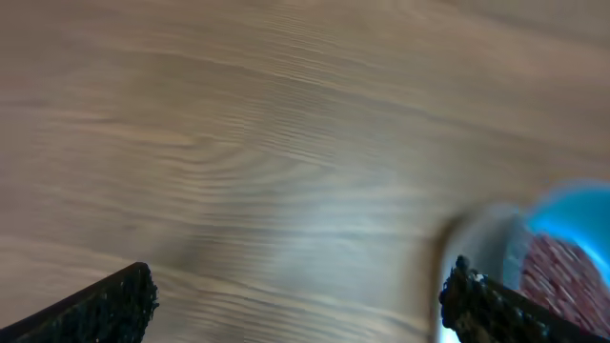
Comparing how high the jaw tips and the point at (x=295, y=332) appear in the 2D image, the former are higher.
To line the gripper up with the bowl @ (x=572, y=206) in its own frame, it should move 21.4 cm to the right and 6.0 cm down.
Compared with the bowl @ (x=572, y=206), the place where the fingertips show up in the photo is lower.
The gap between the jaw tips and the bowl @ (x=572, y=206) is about 26.2 cm.
